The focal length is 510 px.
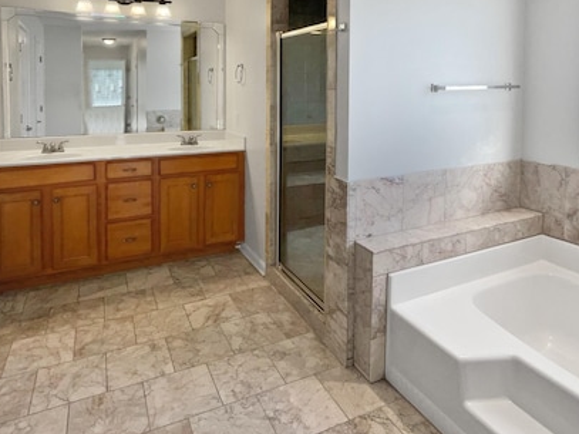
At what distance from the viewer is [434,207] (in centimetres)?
286

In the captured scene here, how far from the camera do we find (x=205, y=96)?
15.3 ft

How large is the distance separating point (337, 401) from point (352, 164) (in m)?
1.15

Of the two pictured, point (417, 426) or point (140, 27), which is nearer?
point (417, 426)

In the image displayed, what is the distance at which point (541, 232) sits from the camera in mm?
3019

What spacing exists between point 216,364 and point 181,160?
192 centimetres

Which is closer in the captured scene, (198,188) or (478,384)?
(478,384)

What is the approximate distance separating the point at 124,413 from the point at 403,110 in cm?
198

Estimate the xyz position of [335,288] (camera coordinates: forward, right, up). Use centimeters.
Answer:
(278, 25, -38)

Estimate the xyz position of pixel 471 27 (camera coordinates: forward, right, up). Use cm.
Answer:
(281, 105, 109)

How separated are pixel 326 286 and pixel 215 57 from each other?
2.66 metres

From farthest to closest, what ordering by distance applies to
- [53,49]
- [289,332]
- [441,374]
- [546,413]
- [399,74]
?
[53,49] > [289,332] > [399,74] > [441,374] > [546,413]

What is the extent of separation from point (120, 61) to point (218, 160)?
120 cm

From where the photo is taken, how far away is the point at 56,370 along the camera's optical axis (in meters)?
2.79

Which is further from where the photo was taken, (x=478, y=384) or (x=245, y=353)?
(x=245, y=353)

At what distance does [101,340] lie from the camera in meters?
3.10

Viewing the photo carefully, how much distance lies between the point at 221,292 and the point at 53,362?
1.15 m

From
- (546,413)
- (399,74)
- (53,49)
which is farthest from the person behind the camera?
(53,49)

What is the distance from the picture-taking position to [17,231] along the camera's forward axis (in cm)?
373

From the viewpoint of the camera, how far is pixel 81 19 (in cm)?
424

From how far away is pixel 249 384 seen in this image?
8.45 feet

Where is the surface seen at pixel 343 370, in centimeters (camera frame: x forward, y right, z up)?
(266, 29, -79)

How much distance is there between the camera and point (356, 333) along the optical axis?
2659mm
